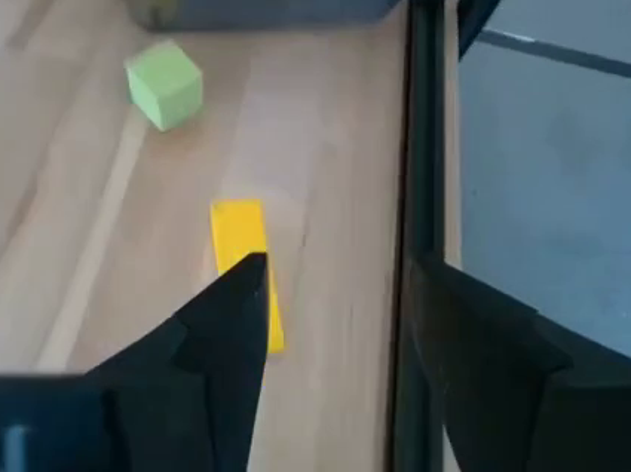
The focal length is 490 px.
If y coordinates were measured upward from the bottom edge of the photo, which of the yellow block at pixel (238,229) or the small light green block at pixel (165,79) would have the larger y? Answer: the small light green block
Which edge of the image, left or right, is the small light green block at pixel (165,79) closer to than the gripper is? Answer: left
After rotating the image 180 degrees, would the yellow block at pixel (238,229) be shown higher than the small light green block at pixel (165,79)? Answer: yes
